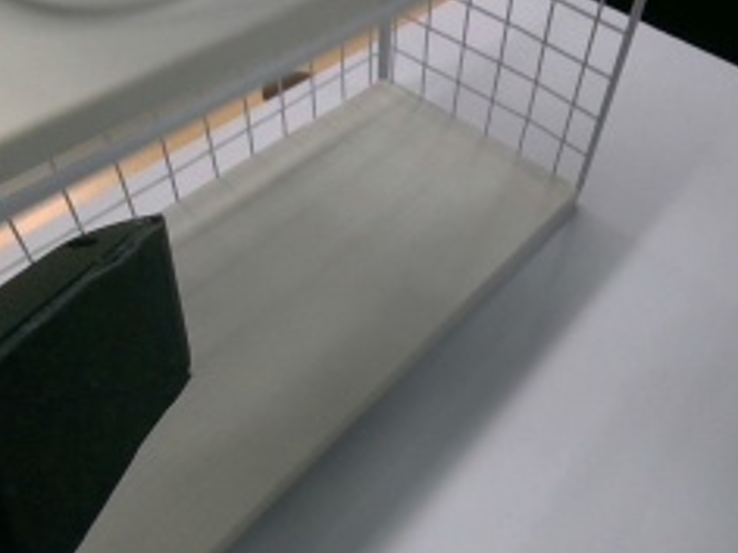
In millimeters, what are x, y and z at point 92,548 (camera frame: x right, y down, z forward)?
(-99, 98, 261)

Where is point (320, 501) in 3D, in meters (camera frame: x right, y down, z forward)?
(-0.019, 0.092, 0.283)

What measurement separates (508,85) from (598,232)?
14.4 cm

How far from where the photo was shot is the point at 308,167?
0.391 metres

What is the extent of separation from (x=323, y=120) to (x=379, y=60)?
0.205 feet

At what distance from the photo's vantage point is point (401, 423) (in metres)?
0.306

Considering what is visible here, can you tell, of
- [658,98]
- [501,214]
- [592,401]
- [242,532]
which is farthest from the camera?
[658,98]

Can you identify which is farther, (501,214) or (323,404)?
(501,214)

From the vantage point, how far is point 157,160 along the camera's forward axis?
0.406 meters

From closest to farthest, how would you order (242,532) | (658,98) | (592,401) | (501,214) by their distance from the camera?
1. (242,532)
2. (592,401)
3. (501,214)
4. (658,98)

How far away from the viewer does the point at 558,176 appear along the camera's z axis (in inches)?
15.34

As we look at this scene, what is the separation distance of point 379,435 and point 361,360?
0.112 feet

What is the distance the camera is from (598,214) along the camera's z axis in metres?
0.391

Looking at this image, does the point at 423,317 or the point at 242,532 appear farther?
the point at 423,317

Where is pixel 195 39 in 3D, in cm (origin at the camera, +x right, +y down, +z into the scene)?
(-3.3, -4.5, 13.3)

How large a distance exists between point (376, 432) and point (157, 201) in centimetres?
18.0

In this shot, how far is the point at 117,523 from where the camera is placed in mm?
266

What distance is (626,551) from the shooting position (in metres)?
0.268

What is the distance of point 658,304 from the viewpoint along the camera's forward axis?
0.348 m

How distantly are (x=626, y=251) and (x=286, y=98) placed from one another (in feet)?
0.759

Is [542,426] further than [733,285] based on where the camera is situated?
No

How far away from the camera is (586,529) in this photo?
0.898 feet

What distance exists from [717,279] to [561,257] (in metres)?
0.089
